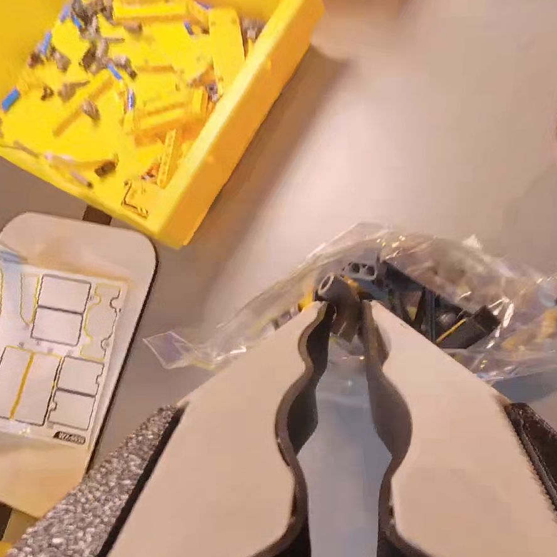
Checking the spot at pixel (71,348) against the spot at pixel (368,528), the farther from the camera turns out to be the spot at pixel (71,348).
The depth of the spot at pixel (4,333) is 42.9 cm.
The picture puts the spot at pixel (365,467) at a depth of 29.4 cm.
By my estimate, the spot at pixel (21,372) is 41.3 cm from the camera.
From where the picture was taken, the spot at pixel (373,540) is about 27.7 cm away.
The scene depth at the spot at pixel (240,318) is 16.5 cm.
